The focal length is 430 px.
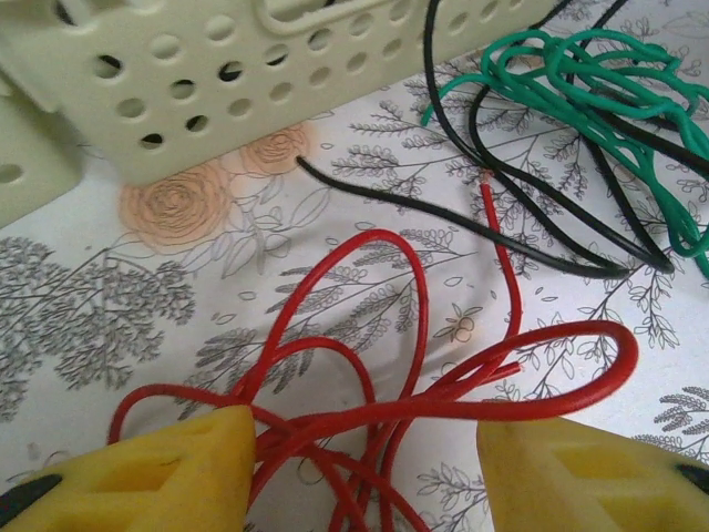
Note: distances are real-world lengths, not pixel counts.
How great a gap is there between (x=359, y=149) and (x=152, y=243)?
0.272 feet

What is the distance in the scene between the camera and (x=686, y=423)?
0.137m

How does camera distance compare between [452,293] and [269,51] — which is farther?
[452,293]

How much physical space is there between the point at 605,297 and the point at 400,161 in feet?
0.291

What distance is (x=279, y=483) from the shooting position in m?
0.125

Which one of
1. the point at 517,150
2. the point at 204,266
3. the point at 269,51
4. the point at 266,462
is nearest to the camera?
the point at 266,462

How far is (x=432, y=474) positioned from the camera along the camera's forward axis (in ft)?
0.420

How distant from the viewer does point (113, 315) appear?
14.0 centimetres

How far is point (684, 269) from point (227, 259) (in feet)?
0.539

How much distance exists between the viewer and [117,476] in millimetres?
68

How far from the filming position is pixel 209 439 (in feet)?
0.246

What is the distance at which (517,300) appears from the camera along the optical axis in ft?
0.472

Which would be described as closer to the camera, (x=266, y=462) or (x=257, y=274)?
(x=266, y=462)

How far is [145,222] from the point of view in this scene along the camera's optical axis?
0.152 meters

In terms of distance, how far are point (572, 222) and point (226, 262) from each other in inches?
5.00

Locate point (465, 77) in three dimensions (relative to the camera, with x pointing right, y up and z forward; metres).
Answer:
(0.043, 0.077, 0.173)

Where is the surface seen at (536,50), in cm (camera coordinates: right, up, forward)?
(7.4, 9.0, 17.8)

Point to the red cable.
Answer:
(371, 235)
